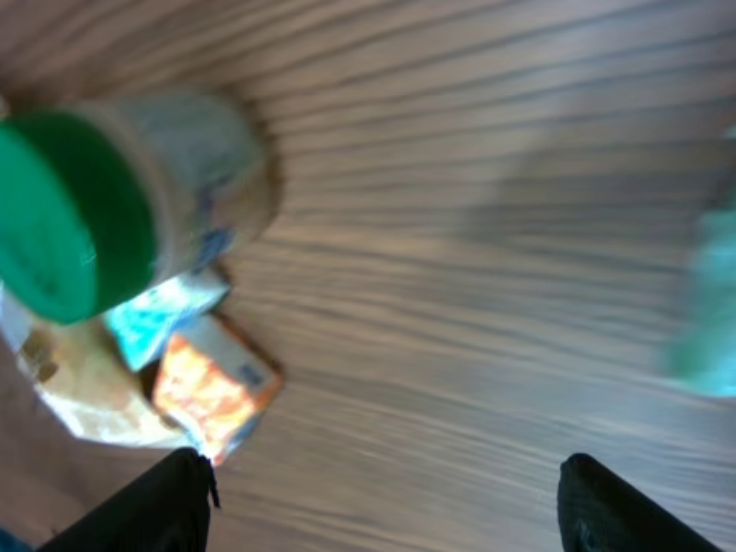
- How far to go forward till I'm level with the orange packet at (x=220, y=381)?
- approx. 0.133 m
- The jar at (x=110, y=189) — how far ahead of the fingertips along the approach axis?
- approx. 0.078 m
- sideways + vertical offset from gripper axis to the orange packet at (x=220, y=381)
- left 0.082 m, down 0.072 m
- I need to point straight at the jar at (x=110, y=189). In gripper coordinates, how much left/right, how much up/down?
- left 0.083 m, up 0.032 m
